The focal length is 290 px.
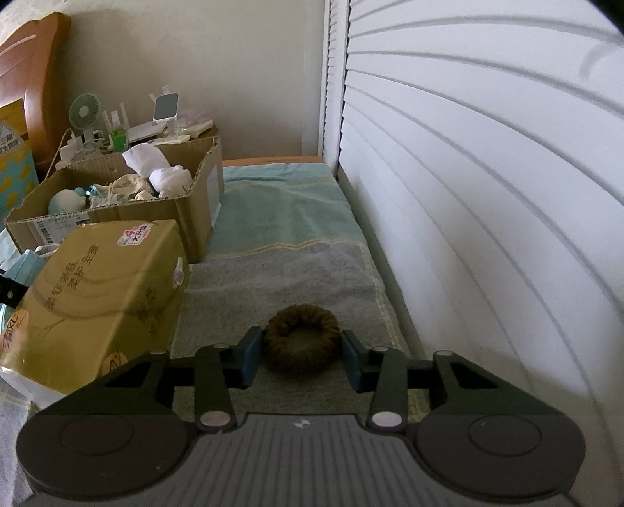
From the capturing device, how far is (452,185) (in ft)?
0.465

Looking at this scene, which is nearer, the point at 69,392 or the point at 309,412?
the point at 69,392

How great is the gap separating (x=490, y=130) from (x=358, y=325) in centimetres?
13.9

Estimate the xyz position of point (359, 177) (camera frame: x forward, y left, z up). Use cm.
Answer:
(32.9, -6.8, 10.8)

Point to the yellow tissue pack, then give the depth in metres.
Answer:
(98, 289), 0.126 metres

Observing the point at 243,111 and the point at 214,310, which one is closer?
the point at 214,310

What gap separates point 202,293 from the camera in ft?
0.664

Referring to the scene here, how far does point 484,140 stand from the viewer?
0.354 ft

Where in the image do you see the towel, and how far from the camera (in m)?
[289,250], 0.238 m

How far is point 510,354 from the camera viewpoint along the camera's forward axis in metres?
0.097

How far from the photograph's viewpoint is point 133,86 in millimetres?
686

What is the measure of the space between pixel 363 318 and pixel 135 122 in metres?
0.986

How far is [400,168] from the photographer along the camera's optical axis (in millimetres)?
213

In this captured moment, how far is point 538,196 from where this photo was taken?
0.263ft

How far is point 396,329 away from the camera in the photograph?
0.187 meters

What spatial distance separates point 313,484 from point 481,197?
0.135m

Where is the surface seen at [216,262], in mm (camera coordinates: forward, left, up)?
(231, 70, 5)

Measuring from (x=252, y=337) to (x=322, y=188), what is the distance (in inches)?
9.90

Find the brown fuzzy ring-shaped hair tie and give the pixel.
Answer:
[299, 337]

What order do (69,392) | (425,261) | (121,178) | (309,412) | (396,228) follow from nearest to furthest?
(69,392) < (309,412) < (425,261) < (396,228) < (121,178)
